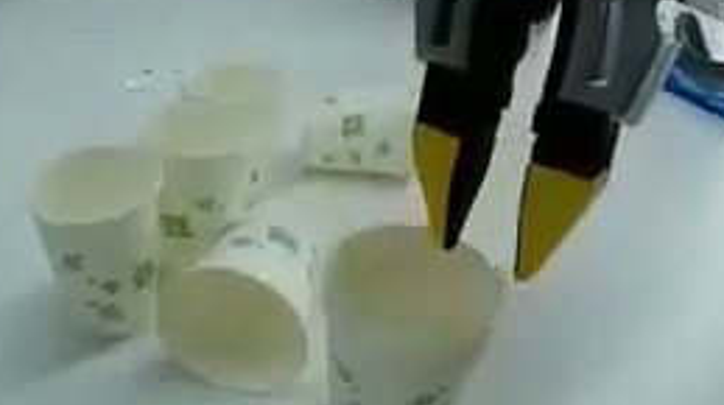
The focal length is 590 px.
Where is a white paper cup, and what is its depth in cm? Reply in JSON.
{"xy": [233, 319], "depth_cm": 25.9}
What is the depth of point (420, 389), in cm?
22.5
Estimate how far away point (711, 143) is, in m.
0.69
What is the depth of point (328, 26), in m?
0.76
